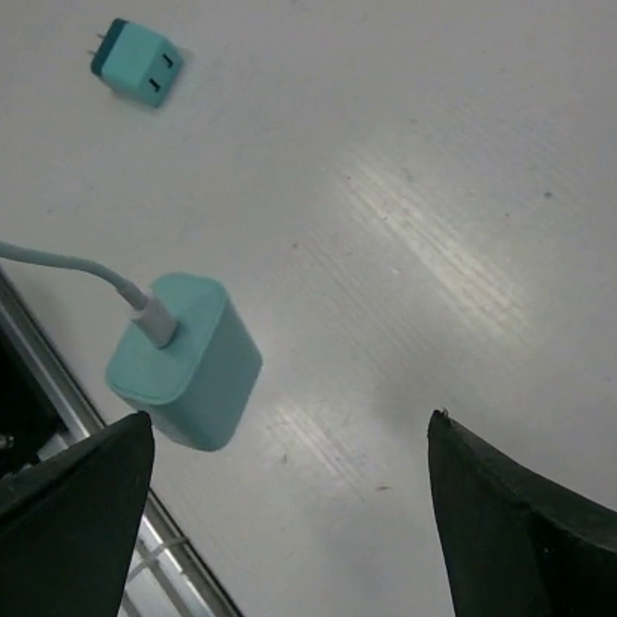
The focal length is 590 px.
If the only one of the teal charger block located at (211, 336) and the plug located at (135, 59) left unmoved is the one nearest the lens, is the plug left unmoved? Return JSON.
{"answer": "no"}
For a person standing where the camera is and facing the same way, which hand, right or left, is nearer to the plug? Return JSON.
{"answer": "left"}
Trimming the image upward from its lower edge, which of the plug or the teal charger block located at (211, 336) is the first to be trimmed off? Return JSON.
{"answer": "the teal charger block"}
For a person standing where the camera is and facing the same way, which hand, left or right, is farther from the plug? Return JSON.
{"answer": "right"}
